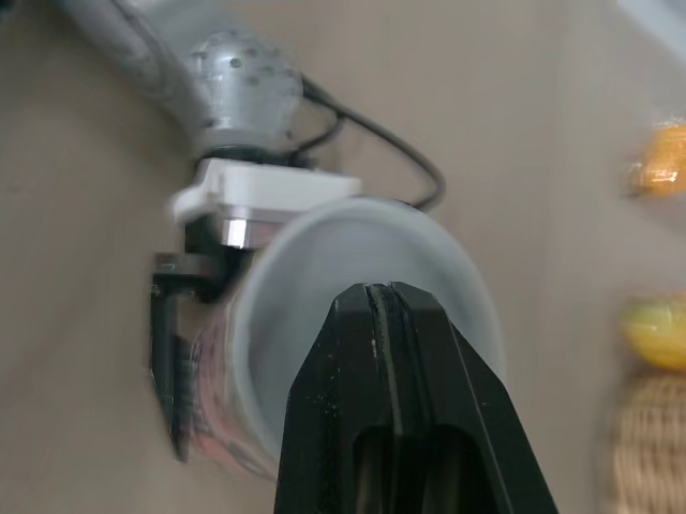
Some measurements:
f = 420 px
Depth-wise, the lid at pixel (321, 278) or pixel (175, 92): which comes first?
the lid at pixel (321, 278)
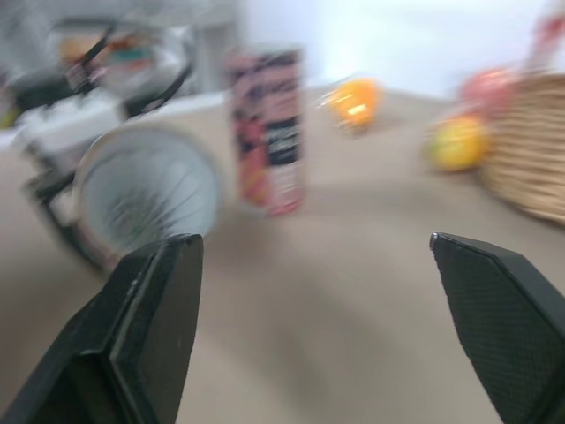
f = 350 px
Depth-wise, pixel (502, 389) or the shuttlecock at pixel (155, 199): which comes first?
pixel (502, 389)
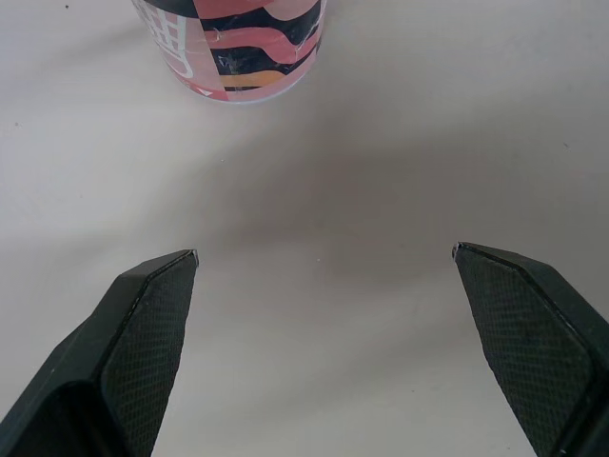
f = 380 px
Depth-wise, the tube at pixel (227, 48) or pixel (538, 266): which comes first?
pixel (538, 266)
